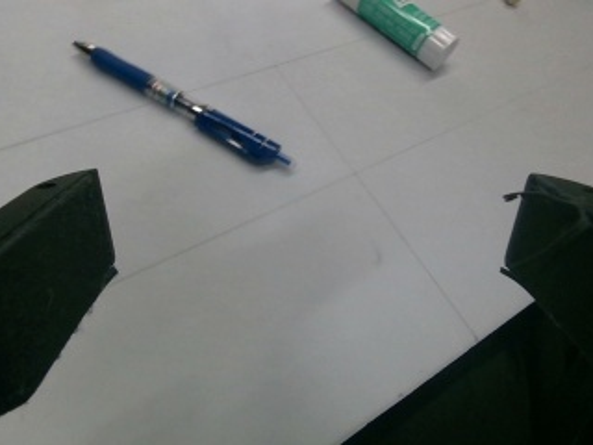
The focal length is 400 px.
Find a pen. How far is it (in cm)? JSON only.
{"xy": [188, 102], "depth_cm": 22.8}
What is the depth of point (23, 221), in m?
0.064
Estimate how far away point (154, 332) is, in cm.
17.6
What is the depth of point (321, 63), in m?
0.269
